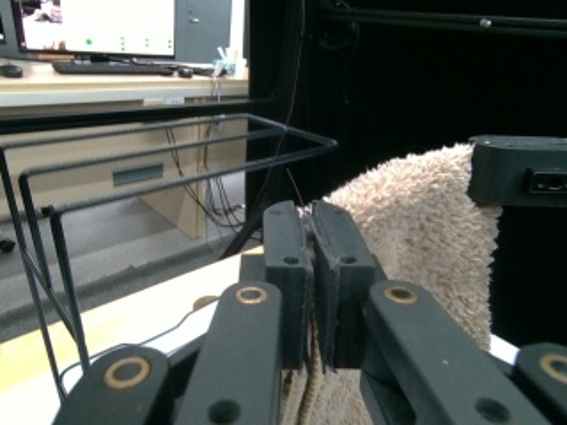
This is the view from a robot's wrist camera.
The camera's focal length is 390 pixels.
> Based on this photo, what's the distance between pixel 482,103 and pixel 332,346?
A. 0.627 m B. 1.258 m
B
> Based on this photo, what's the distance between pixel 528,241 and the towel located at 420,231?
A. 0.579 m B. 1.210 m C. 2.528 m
B
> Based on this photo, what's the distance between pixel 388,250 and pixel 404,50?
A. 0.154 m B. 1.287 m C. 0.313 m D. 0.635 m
B
